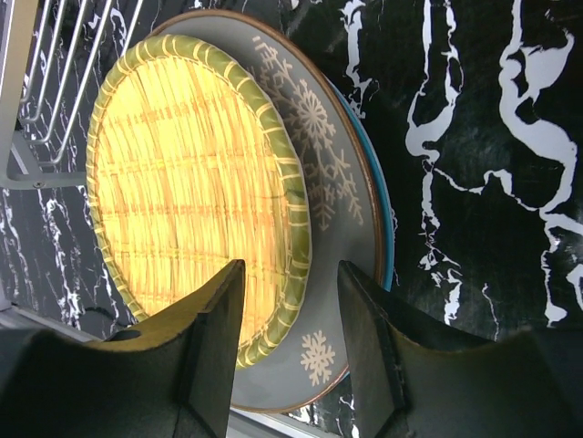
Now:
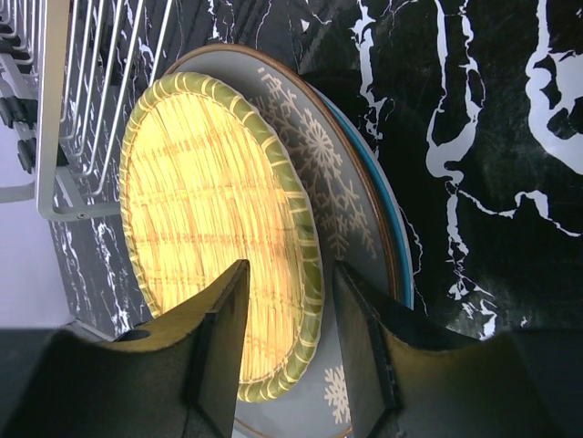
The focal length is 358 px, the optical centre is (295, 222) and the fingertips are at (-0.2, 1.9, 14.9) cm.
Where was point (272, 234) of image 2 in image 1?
[258, 203]
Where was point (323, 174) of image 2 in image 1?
[313, 145]
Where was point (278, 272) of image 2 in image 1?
[262, 241]
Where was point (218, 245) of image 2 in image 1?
[195, 217]
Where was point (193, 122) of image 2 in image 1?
[178, 88]
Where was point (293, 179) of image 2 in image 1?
[287, 145]
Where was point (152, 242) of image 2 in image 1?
[121, 213]
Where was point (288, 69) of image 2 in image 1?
[286, 39]
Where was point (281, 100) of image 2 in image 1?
[274, 71]
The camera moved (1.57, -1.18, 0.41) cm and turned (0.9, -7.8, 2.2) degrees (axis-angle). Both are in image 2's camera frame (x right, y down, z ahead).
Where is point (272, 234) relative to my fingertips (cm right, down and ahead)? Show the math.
In image 1: (258, 203)
Lens distortion: small
With the camera's turn undone = (258, 203) rotated by (-0.9, 7.8, -2.2) degrees = (306, 209)
Disparity in x = 306 − 272 = 34 px
Pixels from centre = 306 − 295 = 11 px
Depth = (focal length × move right − pixels from centre × move ahead) ÷ disparity = (358 × 1.57 − 11 × 0.41) ÷ 34 = (562.06 − 4.51) ÷ 34 = 557.55 ÷ 34 = 16.4 cm
Right of the camera = (x − centre x) × depth ÷ focal length = (272 − 295) × 16.4 ÷ 358 = -1.1 cm
Down from the camera = (y − centre y) × depth ÷ focal length = (234 − 222) × 16.4 ÷ 358 = 0.5 cm
Offset = (right, down, depth) − fingertips = (-1.1, 0.5, 16.4) − (-0.2, 1.9, 14.9) = (-0.9, -1.4, 1.5) cm
Is that point where the fingertips would close? no
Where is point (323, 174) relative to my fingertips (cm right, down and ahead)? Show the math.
In image 1: (313, 145)
Lens distortion: small
With the camera's turn undone = (313, 145) rotated by (-0.9, 7.8, -2.2) degrees = (359, 148)
Disparity in x = 359 − 323 = 36 px
Pixels from centre = 359 − 295 = 64 px
Depth = (focal length × move right − pixels from centre × move ahead) ÷ disparity = (358 × 1.57 − 64 × 0.41) ÷ 36 = (562.06 − 26.24) ÷ 36 = 535.82 ÷ 36 = 14.9 cm
Right of the camera = (x − centre x) × depth ÷ focal length = (323 − 295) × 14.9 ÷ 358 = 1.2 cm
Down from the camera = (y − centre y) × depth ÷ focal length = (174 − 222) × 14.9 ÷ 358 = -2.0 cm
Offset = (right, down, depth) − fingertips = (1.2, -2.0, 14.9) − (-0.2, 1.9, 14.9) = (1.4, -3.9, 0.0) cm
Is that point where the fingertips would close? no
